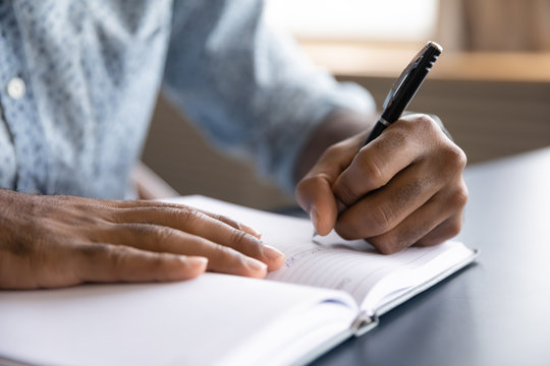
depth from camera for the spot at (134, 50)
Tell me briefly.
Answer: It's about 86.7 centimetres away.
Tell me if the pen clip at (415, 70) is nearer to the camera than 100 centimetres.
Answer: Yes
Would the black pen at (405, 87) be farther from the viewpoint than the spot at (2, 116)?
Answer: No
Work out how far the black pen at (405, 87) is from the pen clip at (415, 70). Tell me briefly.
Answer: About 1.2 centimetres.
What is the depth value of the spot at (85, 141)? Tell me briefly.
Answer: Somewhere near 82.6 centimetres.
What is the Euclidean distance between the spot at (89, 72) and the spot at (134, 50)? Tell me briefly.
Answer: Looks like 5.4 centimetres.
What distance is the spot at (89, 72) from the camera at? Tell me briefly.
Answer: Approximately 83.2 centimetres.
